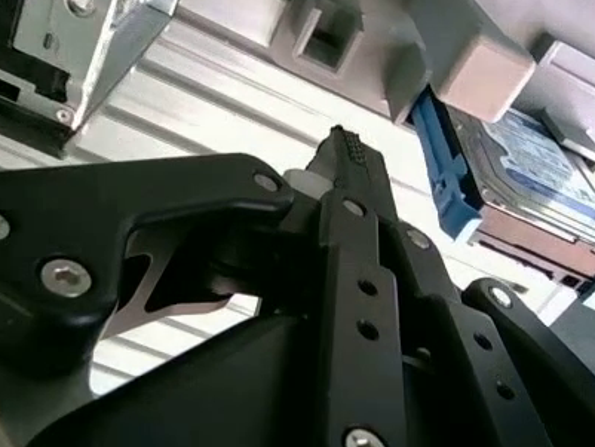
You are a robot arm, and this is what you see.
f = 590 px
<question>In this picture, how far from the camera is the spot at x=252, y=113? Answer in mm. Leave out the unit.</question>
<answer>379</answer>
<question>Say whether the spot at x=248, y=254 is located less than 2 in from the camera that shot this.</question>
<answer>no</answer>
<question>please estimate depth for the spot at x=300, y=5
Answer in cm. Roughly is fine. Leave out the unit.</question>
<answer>33</answer>
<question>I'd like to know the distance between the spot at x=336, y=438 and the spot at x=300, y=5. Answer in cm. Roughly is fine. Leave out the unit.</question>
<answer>31</answer>
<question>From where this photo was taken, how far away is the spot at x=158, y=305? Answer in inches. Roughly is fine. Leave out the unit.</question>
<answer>4</answer>
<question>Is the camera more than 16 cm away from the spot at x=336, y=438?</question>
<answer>no</answer>
